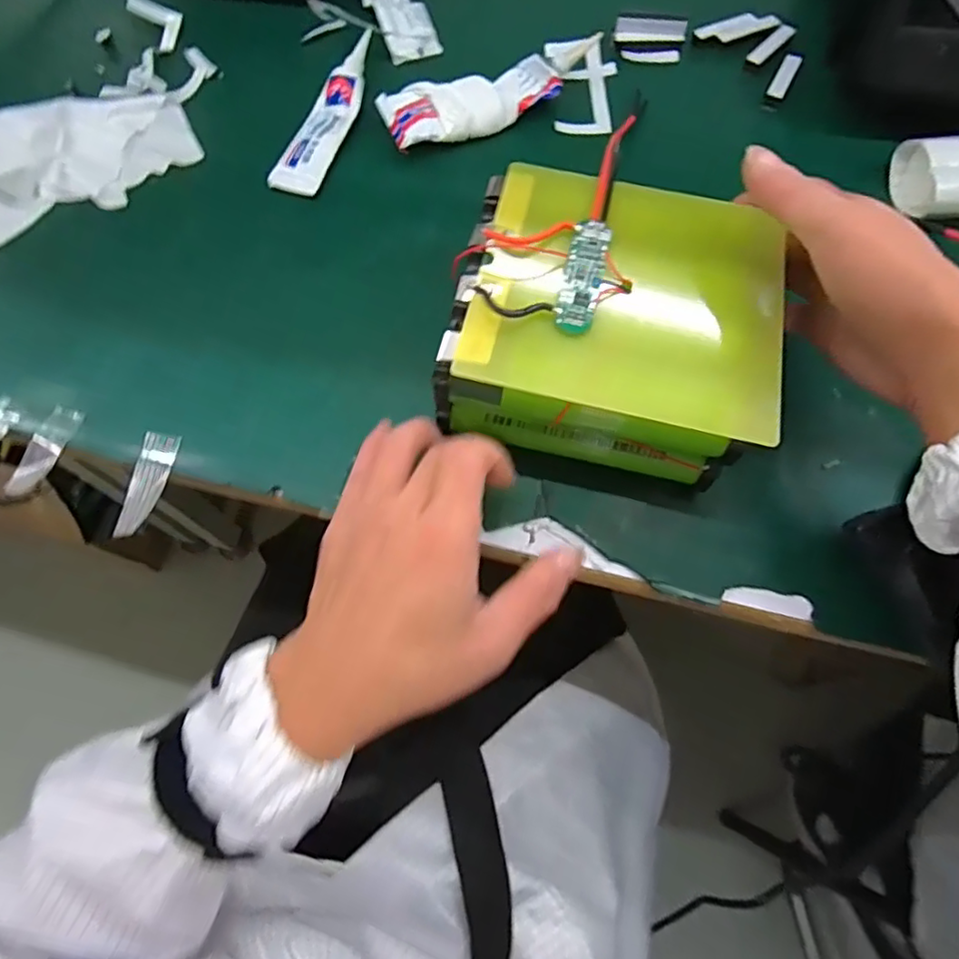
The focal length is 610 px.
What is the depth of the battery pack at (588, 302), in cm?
31.1
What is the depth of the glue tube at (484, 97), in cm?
44.6
